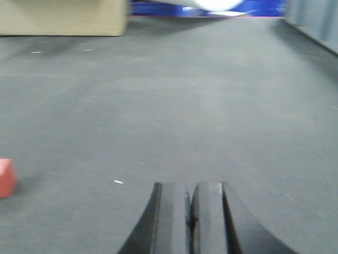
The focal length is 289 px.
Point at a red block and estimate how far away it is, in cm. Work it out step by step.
Location: (6, 177)
Edges: (8, 158), (8, 196)
Size in pixels = 196 − 158 = 38 px
True size ≈ 4.7 cm
Depth = focal length × true size ÷ size in pixels = 289 × 4.7 ÷ 38 = 35.7 cm
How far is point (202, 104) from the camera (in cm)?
56.7
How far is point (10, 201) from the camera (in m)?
0.346
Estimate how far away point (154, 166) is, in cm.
40.4
